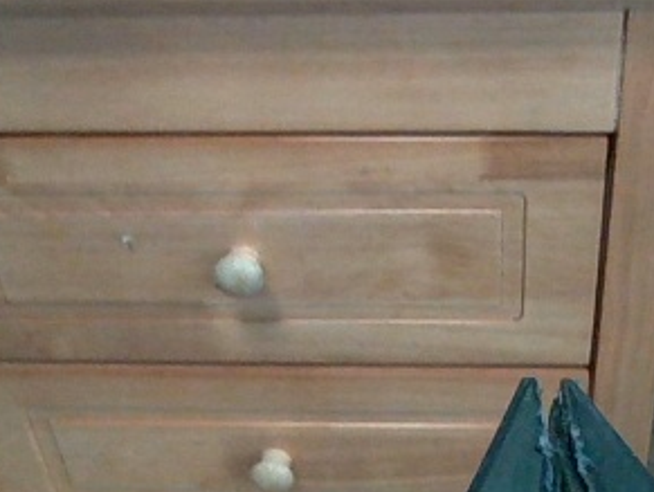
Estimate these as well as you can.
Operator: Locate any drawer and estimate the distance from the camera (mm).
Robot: <68, 257>, 493 millimeters
